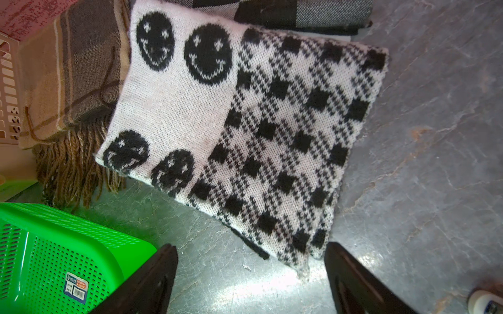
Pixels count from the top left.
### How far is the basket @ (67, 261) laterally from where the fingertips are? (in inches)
Left by 12.4 inches.

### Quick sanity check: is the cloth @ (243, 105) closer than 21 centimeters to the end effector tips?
Yep.

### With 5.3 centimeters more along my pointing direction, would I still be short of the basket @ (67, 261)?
Yep.

